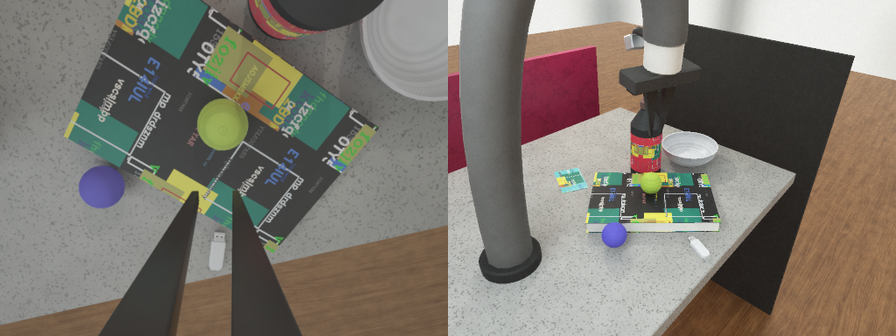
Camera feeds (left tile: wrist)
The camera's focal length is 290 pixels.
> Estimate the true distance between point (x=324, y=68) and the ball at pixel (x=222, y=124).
12.1 cm.
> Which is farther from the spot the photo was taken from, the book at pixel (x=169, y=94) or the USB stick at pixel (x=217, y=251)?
The USB stick.
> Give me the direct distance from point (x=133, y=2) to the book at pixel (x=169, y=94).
7.6 cm.
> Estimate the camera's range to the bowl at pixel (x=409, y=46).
26.1 cm.
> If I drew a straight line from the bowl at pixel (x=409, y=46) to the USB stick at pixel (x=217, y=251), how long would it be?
27.7 cm.
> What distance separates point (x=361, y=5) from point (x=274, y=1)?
4.3 cm.
